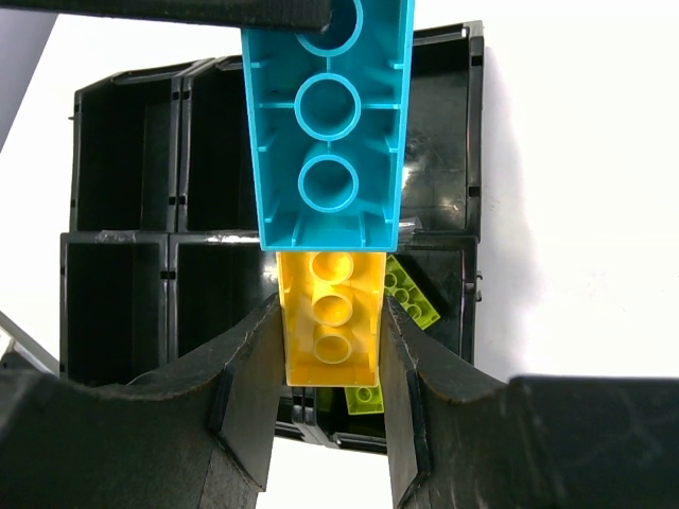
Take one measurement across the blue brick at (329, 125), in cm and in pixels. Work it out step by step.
Actual size ≈ 3.7 cm
Edge pixels: (249, 125), (405, 125)
Size in pixels = 405 - 249 = 156 px
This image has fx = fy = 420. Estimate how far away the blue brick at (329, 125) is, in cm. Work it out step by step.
Distance = focal length * actual size / size in pixels = 420 * 3.7 / 156 = 10.0 cm
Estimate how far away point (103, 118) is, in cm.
40.2
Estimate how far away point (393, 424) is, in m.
0.092
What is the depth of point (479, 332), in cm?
34.8
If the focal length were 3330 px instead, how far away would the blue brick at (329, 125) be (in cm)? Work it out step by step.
Distance = focal length * actual size / size in pixels = 3330 * 3.7 / 156 = 79.0 cm
